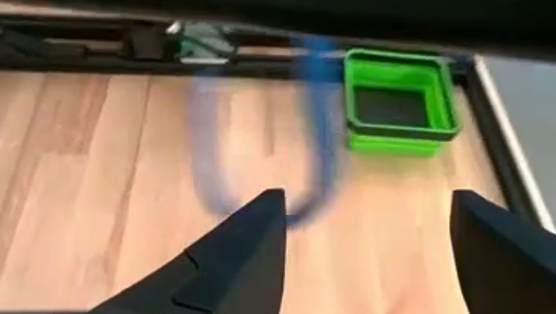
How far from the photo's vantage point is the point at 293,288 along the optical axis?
16.26 inches

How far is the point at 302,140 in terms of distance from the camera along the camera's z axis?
1.659 feet

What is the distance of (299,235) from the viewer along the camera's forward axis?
0.442 meters

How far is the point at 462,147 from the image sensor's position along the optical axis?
1.685 ft

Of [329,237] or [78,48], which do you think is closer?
[329,237]

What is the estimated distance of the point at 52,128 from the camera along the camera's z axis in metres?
0.497

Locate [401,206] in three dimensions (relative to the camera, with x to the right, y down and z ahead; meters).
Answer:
(0.119, 0.047, 0.466)

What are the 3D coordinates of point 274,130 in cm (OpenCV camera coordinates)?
(-0.2, -2.8, 51.2)

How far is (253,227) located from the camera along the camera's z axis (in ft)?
0.279

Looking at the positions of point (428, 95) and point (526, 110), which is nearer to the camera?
point (428, 95)

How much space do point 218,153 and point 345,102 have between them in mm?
143

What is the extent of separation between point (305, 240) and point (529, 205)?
0.723 ft

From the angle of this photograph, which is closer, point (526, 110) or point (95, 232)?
point (95, 232)

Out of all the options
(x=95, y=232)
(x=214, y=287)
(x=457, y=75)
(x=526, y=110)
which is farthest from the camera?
(x=526, y=110)

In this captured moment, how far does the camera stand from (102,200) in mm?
453

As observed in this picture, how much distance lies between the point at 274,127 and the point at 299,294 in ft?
0.586

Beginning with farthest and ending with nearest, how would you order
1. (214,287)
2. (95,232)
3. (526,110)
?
(526,110) > (95,232) > (214,287)

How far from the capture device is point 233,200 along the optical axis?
46.0cm

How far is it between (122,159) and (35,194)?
77mm

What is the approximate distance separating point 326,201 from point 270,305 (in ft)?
1.234

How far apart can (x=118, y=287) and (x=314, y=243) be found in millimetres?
164

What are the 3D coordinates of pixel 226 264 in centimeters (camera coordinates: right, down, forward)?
(-0.7, 1.5, 7.2)

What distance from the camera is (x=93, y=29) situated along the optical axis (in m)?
0.559
